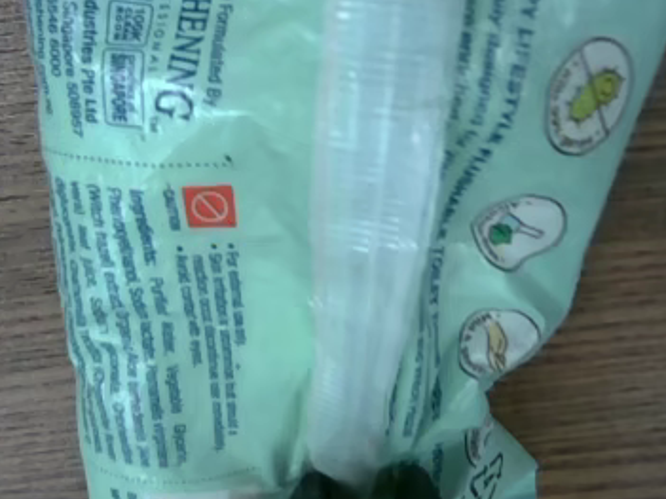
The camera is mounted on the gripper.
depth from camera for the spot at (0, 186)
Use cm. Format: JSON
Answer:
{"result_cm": 10.2}
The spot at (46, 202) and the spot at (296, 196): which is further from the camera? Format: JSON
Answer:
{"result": "spot at (46, 202)"}
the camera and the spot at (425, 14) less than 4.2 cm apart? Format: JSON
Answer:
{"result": false}
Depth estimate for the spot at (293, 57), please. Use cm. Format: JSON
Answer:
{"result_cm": 7.6}
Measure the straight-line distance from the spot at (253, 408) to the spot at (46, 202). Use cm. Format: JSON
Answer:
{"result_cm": 4.9}
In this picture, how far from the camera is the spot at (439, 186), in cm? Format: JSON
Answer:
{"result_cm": 7.8}
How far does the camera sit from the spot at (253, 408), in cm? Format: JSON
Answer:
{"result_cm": 8.7}
